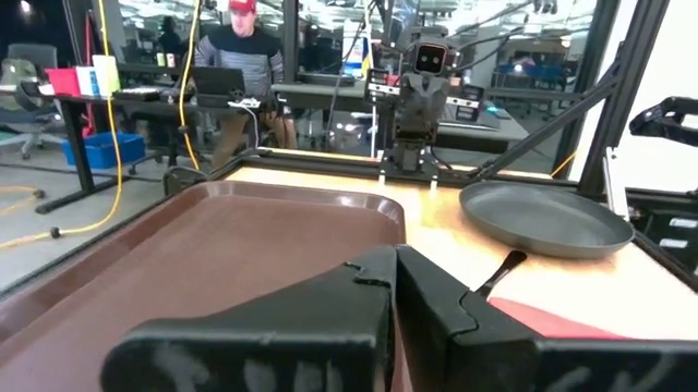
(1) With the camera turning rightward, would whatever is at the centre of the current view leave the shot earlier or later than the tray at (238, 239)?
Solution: later
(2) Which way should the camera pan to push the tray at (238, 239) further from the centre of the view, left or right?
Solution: right
